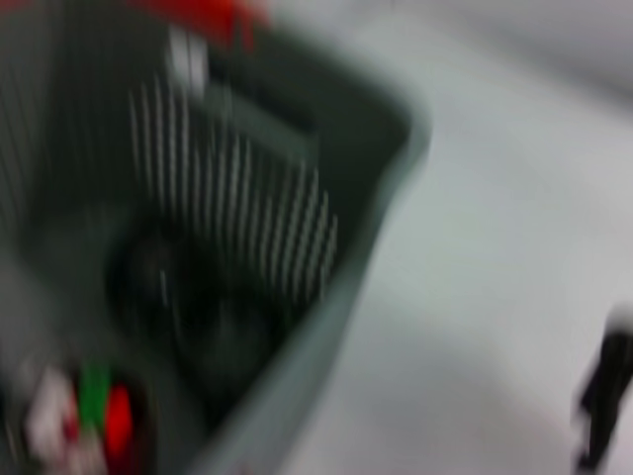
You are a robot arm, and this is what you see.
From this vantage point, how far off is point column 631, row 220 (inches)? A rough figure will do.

That's 24 inches.

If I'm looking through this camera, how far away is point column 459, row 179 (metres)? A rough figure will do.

I'd say 0.60 metres.

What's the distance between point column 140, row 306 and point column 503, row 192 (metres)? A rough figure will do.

I'd say 0.38 metres.

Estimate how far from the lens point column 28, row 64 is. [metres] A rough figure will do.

The camera is 0.37 metres from point column 28, row 64.

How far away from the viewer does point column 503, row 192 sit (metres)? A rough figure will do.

About 0.60 metres.

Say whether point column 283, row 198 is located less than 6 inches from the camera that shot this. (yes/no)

No.

